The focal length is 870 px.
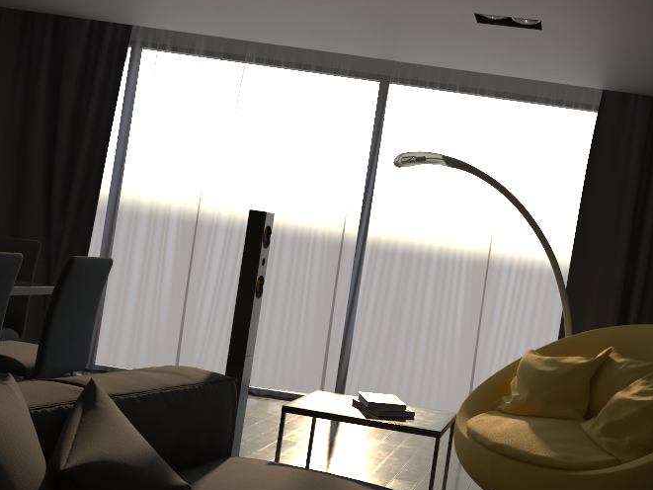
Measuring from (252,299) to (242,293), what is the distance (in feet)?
0.15

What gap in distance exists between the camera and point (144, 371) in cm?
300

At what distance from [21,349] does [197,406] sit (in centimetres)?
171

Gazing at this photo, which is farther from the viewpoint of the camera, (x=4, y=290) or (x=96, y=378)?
(x=4, y=290)

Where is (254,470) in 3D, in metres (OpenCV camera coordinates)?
(-0.22, 0.71, 2.80)

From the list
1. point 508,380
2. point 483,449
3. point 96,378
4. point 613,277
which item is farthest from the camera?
point 613,277

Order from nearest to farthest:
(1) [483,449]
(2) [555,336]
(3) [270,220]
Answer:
(3) [270,220] < (1) [483,449] < (2) [555,336]

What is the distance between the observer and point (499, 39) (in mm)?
4952

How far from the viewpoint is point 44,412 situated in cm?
238

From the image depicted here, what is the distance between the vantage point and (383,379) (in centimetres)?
645

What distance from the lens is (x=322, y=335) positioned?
6540 mm

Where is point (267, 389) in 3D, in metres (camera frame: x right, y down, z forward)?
(-0.43, 1.07, 6.61)

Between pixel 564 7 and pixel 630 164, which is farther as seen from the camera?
pixel 630 164

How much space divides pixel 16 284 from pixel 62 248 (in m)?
2.08

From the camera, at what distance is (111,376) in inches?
111

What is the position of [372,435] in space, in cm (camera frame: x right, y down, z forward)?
(30, 123, 564)

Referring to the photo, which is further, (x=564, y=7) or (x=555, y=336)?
(x=555, y=336)

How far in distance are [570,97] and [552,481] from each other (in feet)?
11.2

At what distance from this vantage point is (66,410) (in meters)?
2.45

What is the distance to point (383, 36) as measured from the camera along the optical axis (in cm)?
538

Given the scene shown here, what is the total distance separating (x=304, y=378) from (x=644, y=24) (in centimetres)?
361

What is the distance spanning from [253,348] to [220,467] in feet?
2.61

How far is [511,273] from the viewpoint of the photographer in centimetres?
625
